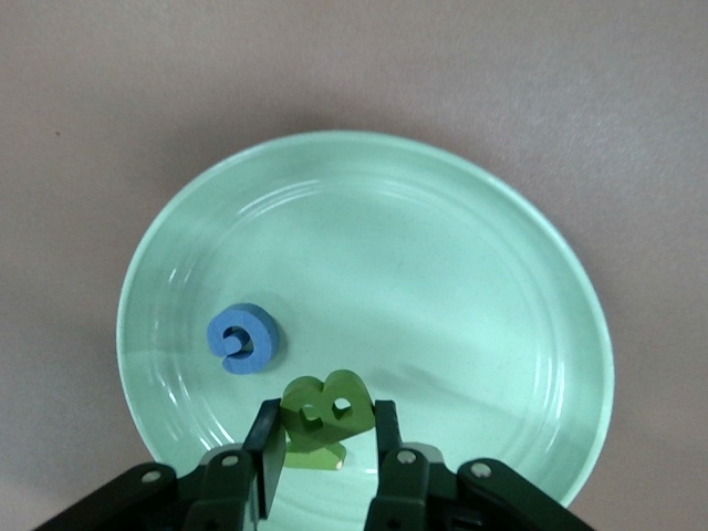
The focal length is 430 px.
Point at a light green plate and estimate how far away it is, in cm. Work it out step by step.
Pixel: (402, 268)
Edge pixels: (123, 290), (606, 329)
Size in pixels = √((606 − 123)² + (329 − 290)²) = 485 px
Actual size ≈ 18.3 cm
Depth = focal length × actual size ÷ size in pixels = 430 × 18.3 ÷ 485 = 16.2 cm
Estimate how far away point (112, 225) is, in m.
0.197
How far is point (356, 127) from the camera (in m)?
0.169
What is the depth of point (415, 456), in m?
0.115
